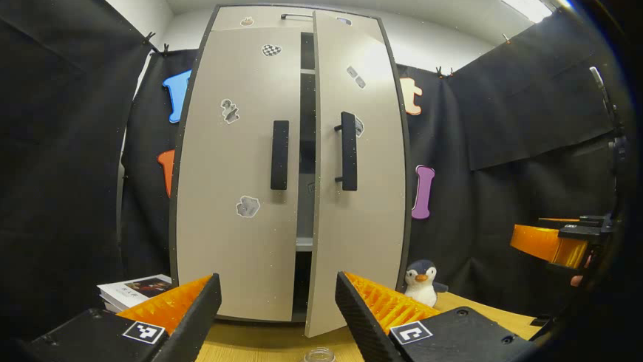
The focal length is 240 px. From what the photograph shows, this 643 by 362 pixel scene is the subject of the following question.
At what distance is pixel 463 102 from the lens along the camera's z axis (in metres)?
1.201

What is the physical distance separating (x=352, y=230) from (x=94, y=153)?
40.77 inches

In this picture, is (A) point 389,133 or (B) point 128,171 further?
(B) point 128,171

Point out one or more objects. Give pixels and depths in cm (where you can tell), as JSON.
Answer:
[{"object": "tall beige cabinet", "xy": [230, 161], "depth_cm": 44.5}, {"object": "plush penguin", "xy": [420, 282]}]

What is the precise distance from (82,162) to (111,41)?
670 millimetres

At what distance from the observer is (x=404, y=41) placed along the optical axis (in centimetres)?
170.6

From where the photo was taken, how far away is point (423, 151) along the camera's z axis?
1.232 meters

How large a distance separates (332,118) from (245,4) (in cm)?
56.2

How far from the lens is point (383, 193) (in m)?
0.469

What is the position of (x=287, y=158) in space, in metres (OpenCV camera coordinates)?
(-0.064, -0.049, 0.448)

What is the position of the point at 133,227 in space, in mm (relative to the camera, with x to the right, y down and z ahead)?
(-869, 270, 835)

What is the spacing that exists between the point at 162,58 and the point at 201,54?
0.937m

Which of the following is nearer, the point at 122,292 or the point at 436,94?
the point at 122,292

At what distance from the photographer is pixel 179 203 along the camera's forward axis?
0.419 m

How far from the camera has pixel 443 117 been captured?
1.245 metres

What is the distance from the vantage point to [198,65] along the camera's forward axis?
452mm

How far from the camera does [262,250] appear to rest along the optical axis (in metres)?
0.440

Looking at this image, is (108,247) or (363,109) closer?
(363,109)
